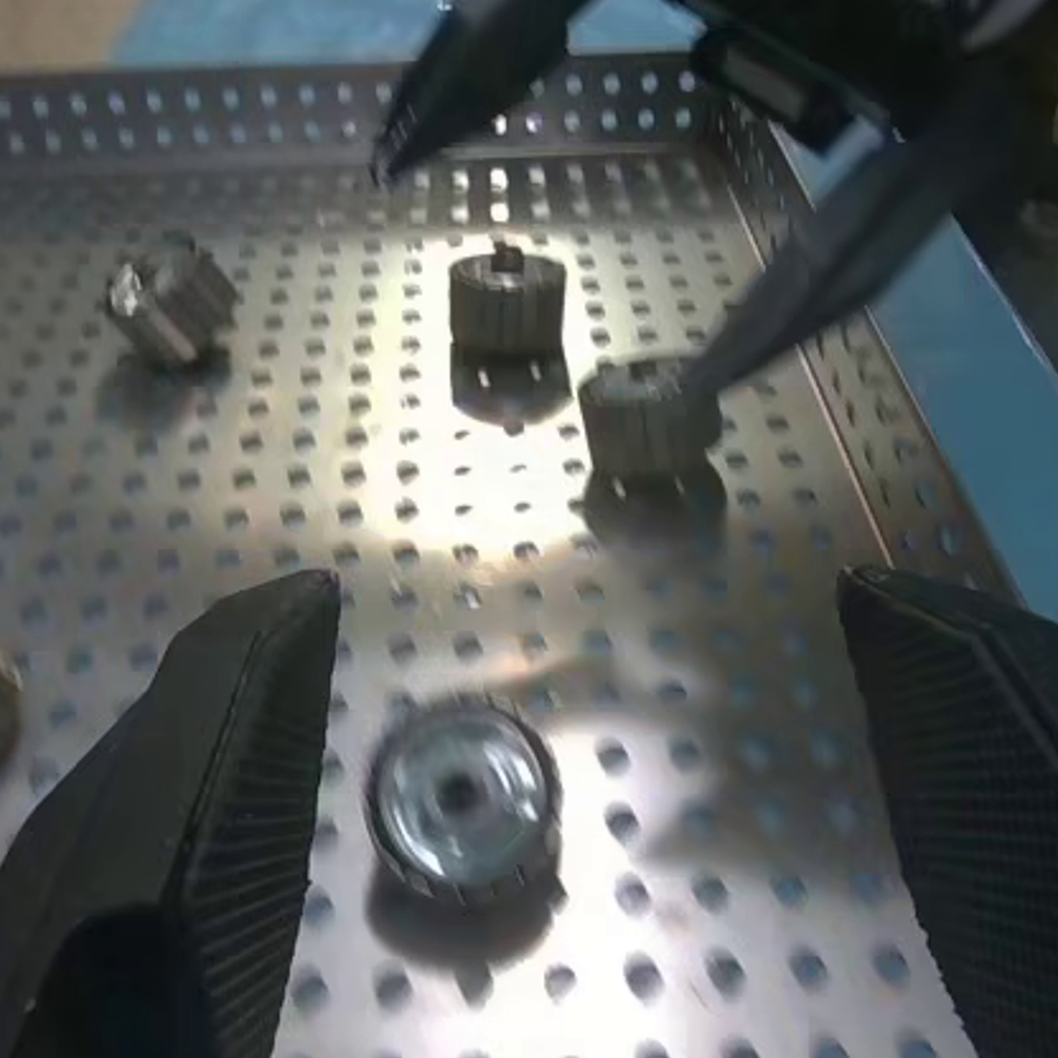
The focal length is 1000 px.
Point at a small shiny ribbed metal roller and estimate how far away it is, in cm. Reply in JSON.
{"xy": [509, 291], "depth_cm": 28.5}
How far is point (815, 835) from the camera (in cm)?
18.7
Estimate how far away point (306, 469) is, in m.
0.269
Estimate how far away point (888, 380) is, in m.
0.246
